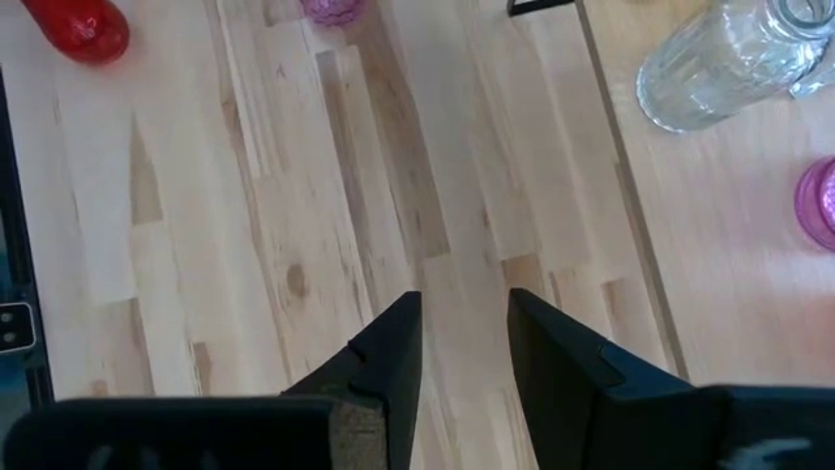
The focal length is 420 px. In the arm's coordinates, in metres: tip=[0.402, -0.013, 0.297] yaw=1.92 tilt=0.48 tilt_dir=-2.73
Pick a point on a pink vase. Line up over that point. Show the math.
Pink vase: at (816, 187)
Going straight down, the gripper lands at: (447, 293)
Offset right in the picture: about 0.227 m
Offset up in the picture: about 0.067 m
Picture right, in the arm's axes = (cos(yaw), sin(yaw)) = (cos(1.92), sin(1.92)) = (-0.342, 0.940)
Picture up, in the arm's axes = (-sin(yaw), cos(yaw)) = (-0.940, -0.342)
Move = offset right * picture right + offset up * picture up = 0.227 * (-0.342, 0.940) + 0.067 * (-0.940, -0.342) = (-0.141, 0.190) m
Target = tip + move = (0.402, -0.013) + (-0.141, 0.190) = (0.261, 0.177) m
Length of the move = sqrt((-0.141)^2 + 0.190^2) = 0.237 m
Lined up to begin with (within 0.02 m)? 0.237 >= 0.02, so no
